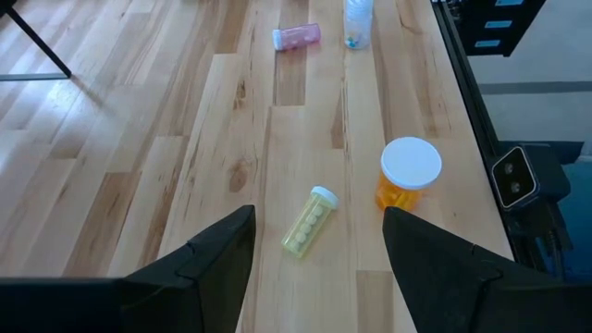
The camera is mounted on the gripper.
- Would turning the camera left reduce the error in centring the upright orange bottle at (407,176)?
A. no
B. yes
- A
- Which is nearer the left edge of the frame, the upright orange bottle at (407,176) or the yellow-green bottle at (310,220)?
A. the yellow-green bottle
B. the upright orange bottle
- A
